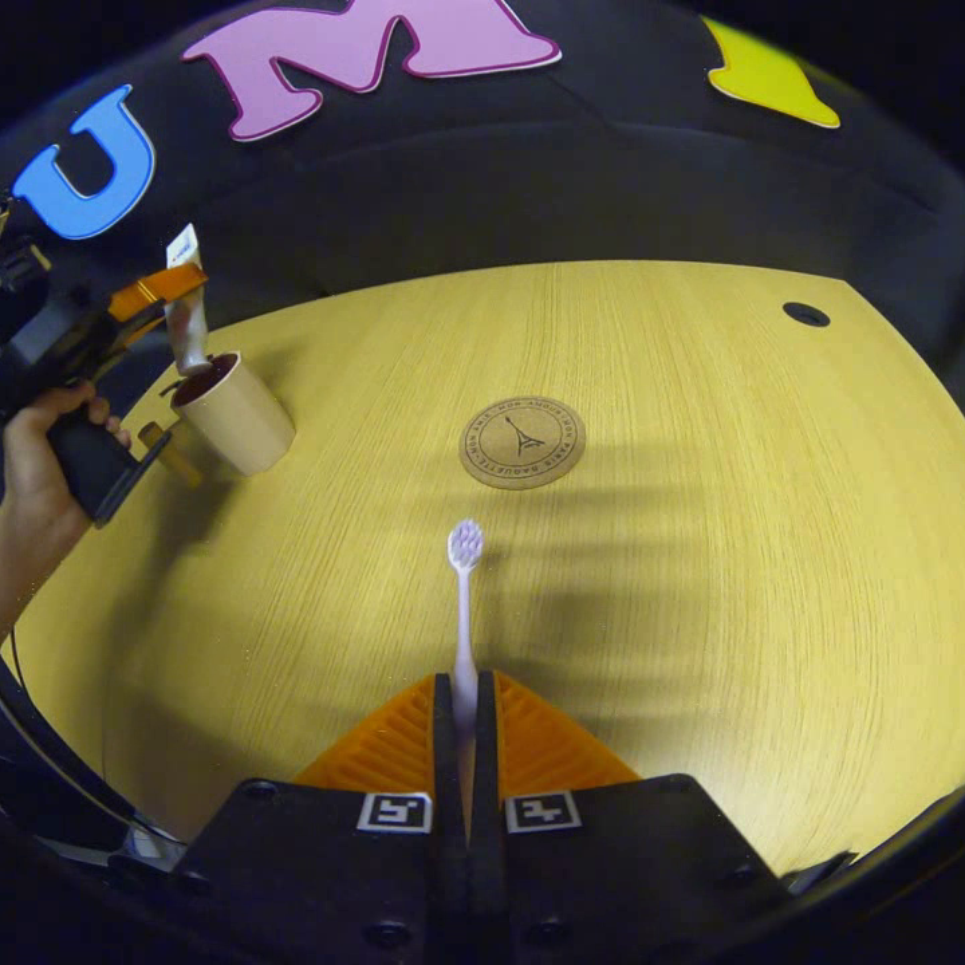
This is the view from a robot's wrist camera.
Question: The brown coaster at (526, 437): how wide? Tell me briefly.
Answer: Close to 9.1 centimetres.

Question: distance the cup at (227, 404) and the brown coaster at (526, 437)
Tell me briefly.
Answer: It's about 24.1 centimetres.

Question: Please identify which of the brown coaster at (526, 437) and the white toothbrush at (465, 538) is nearest the camera. Tell me briefly.
Answer: The white toothbrush.

Question: Depth to the cup at (227, 404), please. Tell me briefly.
Answer: About 31.3 centimetres.

